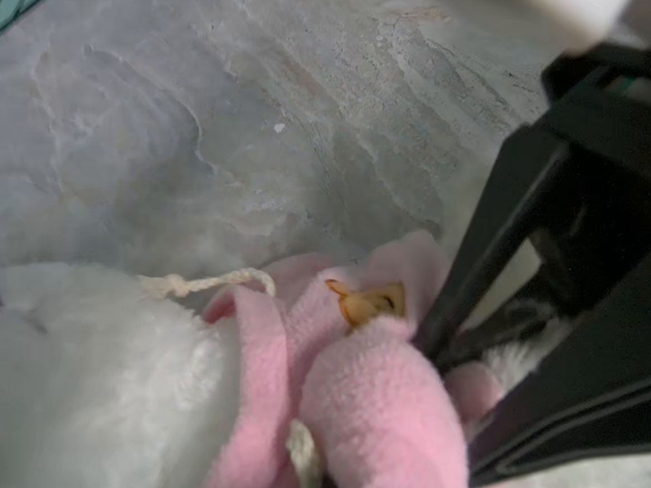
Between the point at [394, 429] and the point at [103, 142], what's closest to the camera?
the point at [394, 429]
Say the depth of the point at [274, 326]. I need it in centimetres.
~11.5 centimetres
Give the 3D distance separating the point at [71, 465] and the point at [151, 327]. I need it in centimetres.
~3.7 centimetres
